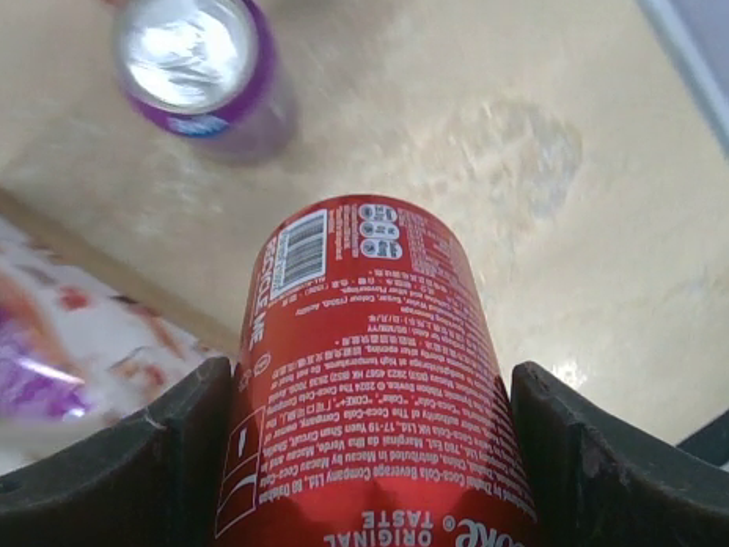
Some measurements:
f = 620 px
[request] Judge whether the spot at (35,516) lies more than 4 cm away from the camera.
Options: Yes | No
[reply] Yes
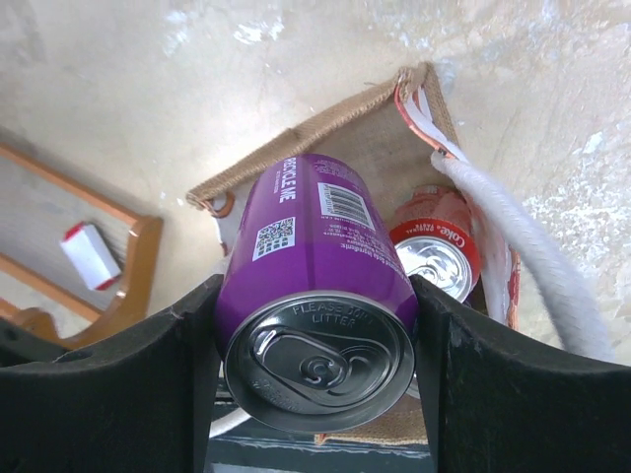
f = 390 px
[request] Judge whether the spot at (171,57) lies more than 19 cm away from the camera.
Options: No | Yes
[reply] Yes
